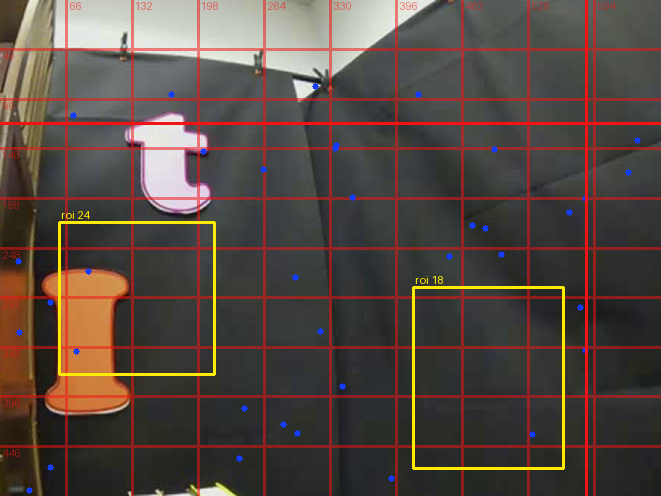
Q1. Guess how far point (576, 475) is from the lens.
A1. 59.6 cm

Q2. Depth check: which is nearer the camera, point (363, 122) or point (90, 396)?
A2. Point (90, 396)

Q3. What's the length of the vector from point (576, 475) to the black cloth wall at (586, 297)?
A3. 30.4 cm

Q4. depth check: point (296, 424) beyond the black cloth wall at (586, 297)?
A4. Yes

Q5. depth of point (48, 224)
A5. 88.0 cm

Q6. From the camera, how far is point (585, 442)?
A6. 60.7 cm

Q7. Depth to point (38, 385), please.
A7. 75.8 cm

